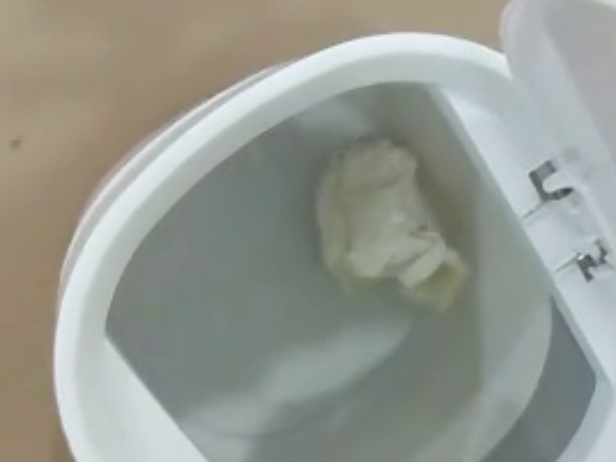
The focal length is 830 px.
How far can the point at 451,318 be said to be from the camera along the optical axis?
11.39 inches

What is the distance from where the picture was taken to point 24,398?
0.932 feet

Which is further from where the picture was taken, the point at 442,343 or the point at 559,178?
the point at 442,343

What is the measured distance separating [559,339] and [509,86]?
0.295 ft

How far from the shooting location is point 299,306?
302 millimetres

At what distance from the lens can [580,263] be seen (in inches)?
7.35

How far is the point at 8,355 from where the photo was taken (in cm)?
28.1

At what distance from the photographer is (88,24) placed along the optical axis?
0.912 ft

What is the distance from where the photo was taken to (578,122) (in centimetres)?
14.6

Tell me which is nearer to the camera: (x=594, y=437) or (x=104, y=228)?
(x=104, y=228)

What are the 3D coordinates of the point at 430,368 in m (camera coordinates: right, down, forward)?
(0.045, 0.051, 0.302)

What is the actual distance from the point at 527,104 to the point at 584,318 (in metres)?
0.057

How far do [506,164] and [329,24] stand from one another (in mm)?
137

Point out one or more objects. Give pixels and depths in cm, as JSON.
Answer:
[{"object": "open white bin", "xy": [109, 350], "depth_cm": 16.3}, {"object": "crumpled paper", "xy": [389, 221], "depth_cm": 27.4}]

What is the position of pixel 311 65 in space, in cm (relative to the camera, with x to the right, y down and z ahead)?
(0.0, -3.2, 16.0)

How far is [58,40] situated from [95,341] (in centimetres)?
15.3

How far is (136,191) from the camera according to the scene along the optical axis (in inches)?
6.08
